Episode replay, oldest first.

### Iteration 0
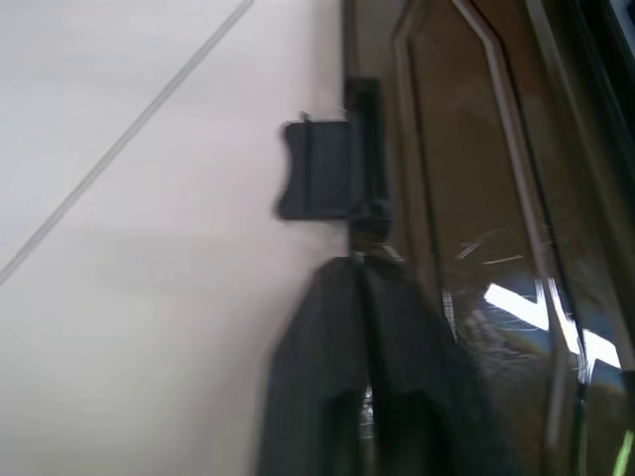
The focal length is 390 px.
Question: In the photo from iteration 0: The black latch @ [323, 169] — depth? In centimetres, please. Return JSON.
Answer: {"value_cm": 11.1}


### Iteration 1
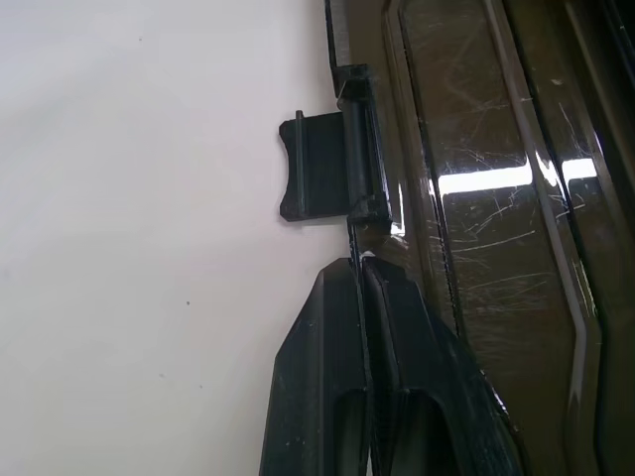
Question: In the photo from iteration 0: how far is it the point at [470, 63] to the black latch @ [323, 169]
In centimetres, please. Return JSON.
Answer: {"value_cm": 6.0}

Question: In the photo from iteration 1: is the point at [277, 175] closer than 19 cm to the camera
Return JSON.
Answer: {"value": true}


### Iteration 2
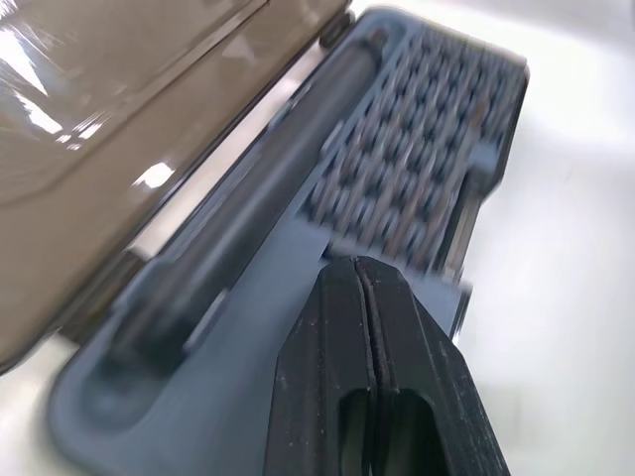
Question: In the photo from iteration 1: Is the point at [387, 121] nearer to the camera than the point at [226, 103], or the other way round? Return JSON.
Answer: {"value": "point at [387, 121]"}

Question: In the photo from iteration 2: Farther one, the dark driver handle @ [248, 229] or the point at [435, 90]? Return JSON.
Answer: {"value": "point at [435, 90]"}

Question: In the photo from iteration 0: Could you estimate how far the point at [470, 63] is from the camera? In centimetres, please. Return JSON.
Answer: {"value_cm": 12.3}

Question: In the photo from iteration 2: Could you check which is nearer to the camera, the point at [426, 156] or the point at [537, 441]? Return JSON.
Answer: {"value": "point at [537, 441]"}

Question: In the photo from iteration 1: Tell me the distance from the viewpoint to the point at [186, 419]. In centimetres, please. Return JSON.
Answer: {"value_cm": 10.3}

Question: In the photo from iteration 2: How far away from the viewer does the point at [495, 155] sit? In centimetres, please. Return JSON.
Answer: {"value_cm": 13.6}

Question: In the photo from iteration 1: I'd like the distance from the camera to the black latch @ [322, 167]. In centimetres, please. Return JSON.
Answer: {"value_cm": 11.4}

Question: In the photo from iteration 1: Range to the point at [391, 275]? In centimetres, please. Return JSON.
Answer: {"value_cm": 8.4}

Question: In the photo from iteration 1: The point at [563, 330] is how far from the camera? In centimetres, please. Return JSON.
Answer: {"value_cm": 8.8}

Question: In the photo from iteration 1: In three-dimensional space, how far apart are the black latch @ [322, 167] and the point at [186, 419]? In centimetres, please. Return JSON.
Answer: {"value_cm": 7.9}

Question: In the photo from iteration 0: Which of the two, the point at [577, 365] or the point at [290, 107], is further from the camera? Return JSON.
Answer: {"value": "point at [290, 107]"}

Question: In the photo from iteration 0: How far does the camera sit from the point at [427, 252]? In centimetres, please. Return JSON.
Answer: {"value_cm": 9.9}

